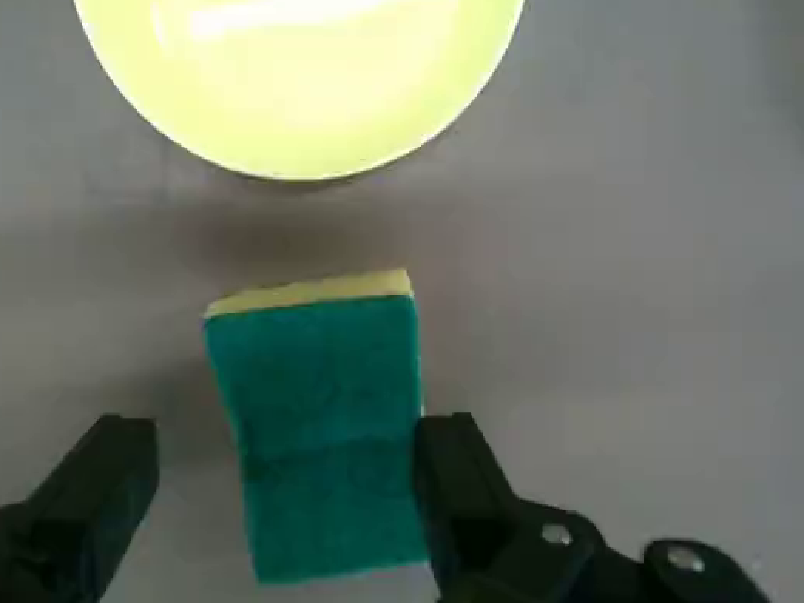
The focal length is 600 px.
To grasp the sponge at (314,357), the gripper must open about 60 mm.
In this image, the depth of the yellow dish at (300,17) is roughly 193 mm.
The length of the sponge at (314,357) is about 101 mm.
In this image, the depth of the sponge at (314,357) is roughly 187 mm.
